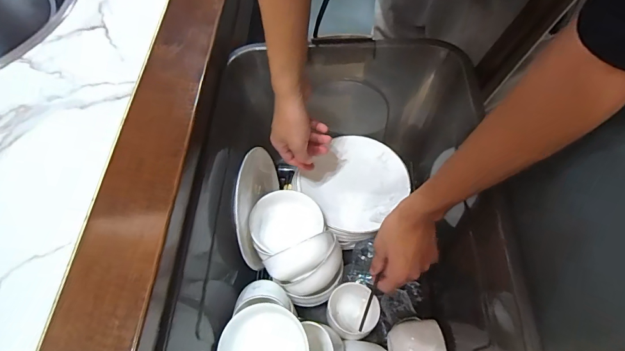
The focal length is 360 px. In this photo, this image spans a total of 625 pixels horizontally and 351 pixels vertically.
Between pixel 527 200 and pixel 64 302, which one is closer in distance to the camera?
pixel 64 302

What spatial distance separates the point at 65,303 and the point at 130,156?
0.493 ft

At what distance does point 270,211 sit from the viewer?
1.902ft

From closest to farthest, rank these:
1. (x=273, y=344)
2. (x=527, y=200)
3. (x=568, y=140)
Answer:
1. (x=568, y=140)
2. (x=527, y=200)
3. (x=273, y=344)

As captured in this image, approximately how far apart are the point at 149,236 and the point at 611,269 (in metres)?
0.40

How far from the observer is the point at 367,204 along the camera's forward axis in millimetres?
601

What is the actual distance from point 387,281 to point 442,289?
96 mm

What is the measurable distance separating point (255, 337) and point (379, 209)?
0.28 meters

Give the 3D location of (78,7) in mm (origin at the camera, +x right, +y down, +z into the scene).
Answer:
(-325, -233, 495)

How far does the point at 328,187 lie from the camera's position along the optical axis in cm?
61.6

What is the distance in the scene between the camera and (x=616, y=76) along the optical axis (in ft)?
0.77

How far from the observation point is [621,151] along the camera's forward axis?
0.29m

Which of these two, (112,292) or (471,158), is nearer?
(112,292)

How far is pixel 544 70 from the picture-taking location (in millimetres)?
268

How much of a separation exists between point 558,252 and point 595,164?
0.268 feet

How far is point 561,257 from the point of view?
12.34 inches

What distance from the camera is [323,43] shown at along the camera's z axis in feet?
1.63

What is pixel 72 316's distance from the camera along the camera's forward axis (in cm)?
29.9

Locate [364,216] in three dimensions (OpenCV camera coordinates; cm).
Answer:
(8.6, 6.7, 58.7)

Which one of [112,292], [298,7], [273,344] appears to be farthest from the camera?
[273,344]

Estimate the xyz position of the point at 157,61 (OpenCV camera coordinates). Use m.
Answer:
(-0.193, -0.141, 0.443)

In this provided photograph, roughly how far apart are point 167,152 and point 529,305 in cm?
38.2

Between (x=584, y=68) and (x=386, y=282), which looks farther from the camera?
(x=386, y=282)
